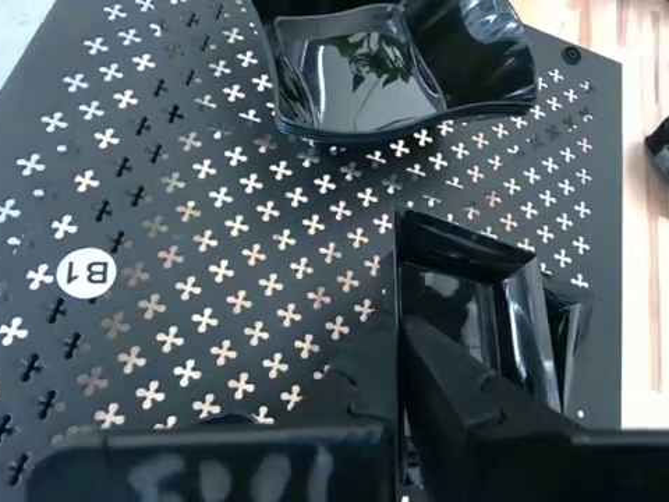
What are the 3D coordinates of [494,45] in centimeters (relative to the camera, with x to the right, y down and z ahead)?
(5.6, -7.3, 15.6)

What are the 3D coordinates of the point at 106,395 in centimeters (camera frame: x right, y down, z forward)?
(-6.3, 4.0, 12.7)

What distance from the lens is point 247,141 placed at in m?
0.16

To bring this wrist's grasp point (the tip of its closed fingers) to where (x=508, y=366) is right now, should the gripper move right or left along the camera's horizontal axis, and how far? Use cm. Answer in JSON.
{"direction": "right", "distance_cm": 3.9}

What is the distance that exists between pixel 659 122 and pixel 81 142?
19.22 inches

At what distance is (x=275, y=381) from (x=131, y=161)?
84 mm

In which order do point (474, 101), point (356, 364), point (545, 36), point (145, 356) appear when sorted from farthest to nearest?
point (545, 36) → point (474, 101) → point (145, 356) → point (356, 364)

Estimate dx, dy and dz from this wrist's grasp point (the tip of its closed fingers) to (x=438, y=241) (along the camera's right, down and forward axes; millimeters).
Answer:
(17, -23, 38)

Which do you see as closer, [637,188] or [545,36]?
[545,36]

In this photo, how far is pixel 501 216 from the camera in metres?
0.17

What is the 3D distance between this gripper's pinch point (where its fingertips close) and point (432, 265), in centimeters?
4.9

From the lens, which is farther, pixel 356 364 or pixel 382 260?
pixel 382 260

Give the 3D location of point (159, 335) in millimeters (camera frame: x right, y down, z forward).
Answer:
(-51, 25, 135)

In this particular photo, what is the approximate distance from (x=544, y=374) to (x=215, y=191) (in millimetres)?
122

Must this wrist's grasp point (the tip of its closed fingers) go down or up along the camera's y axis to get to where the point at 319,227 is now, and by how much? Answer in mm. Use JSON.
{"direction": "up", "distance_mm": 28}

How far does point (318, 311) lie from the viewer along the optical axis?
0.15 metres

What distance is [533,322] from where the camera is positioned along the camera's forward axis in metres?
0.14

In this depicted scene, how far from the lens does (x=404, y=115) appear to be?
0.16 meters

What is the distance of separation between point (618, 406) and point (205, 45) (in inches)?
7.86

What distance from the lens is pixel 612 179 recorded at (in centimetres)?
18.6

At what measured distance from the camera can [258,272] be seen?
146mm

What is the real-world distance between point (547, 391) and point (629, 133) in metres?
0.37

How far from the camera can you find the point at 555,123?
7.44 inches

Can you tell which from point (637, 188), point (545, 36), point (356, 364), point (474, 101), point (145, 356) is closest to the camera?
point (356, 364)

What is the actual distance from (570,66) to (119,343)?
0.707 feet

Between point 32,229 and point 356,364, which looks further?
point 32,229

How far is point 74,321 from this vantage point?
13.1 centimetres
